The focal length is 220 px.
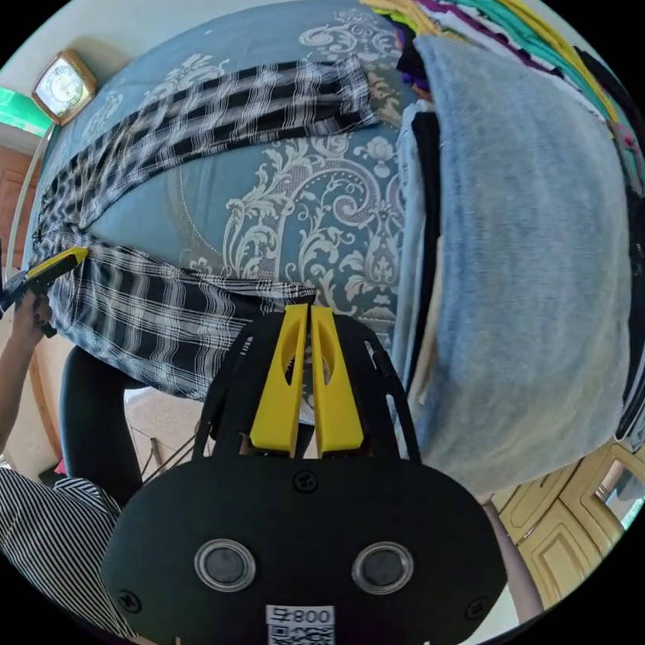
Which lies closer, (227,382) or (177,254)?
(227,382)

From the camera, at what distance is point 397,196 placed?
0.19 meters

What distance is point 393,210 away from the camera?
0.20 m

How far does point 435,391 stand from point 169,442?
4.098ft

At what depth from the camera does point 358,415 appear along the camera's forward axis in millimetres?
69

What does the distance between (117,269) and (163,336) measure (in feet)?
0.47

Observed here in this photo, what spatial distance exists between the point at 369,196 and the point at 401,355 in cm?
15.6

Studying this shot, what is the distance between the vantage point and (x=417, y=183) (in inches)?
6.08

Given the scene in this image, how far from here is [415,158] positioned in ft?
0.49

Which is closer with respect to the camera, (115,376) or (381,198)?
(381,198)

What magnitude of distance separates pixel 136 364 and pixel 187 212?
0.707 feet

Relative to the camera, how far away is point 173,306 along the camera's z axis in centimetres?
21.8

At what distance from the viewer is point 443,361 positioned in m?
0.10

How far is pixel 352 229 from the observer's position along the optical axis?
20.1cm

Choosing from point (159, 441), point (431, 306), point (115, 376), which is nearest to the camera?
point (431, 306)

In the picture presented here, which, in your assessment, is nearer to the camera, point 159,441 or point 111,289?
point 111,289

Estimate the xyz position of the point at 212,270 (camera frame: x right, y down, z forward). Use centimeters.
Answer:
(-12.2, -5.8, 21.8)

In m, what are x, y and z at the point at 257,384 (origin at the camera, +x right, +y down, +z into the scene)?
(-0.023, 0.022, 0.074)

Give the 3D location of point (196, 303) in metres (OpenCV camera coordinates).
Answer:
(-0.139, -0.020, 0.216)

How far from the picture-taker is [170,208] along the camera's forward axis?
0.709ft

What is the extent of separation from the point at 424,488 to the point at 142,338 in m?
0.32

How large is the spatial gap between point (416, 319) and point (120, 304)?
1.194ft

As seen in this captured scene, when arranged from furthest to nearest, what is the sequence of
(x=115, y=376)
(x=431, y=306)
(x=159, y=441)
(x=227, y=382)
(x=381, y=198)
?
(x=159, y=441), (x=115, y=376), (x=381, y=198), (x=431, y=306), (x=227, y=382)
